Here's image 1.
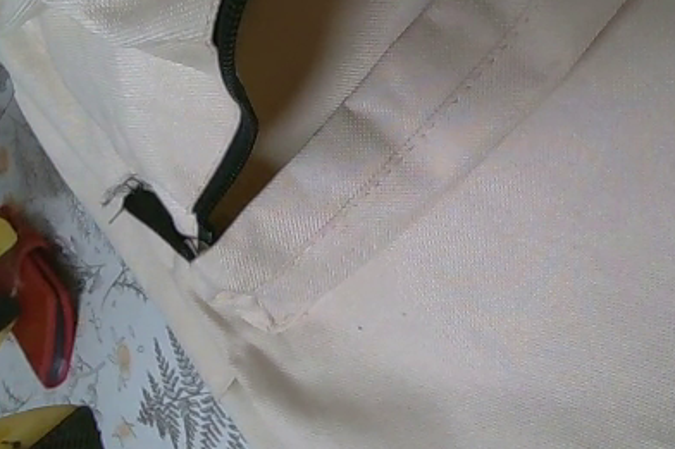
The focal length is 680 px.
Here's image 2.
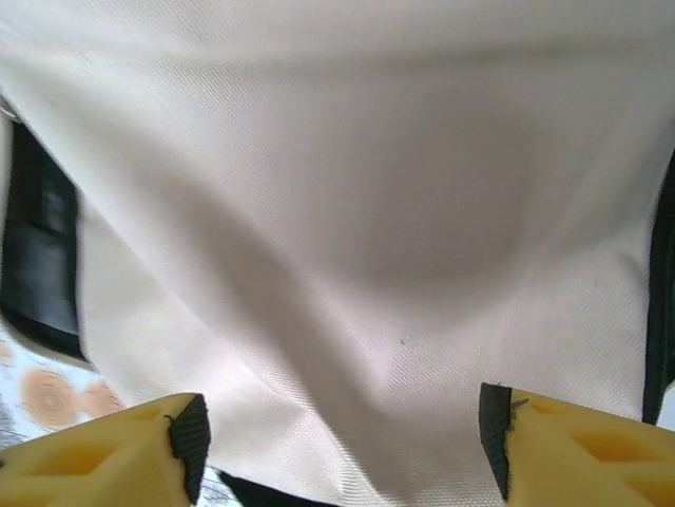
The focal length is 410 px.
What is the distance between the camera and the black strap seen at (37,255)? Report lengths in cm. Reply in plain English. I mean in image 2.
18.6 cm or so.
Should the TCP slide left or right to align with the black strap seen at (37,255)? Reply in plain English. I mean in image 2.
Left for the black strap seen at (37,255).
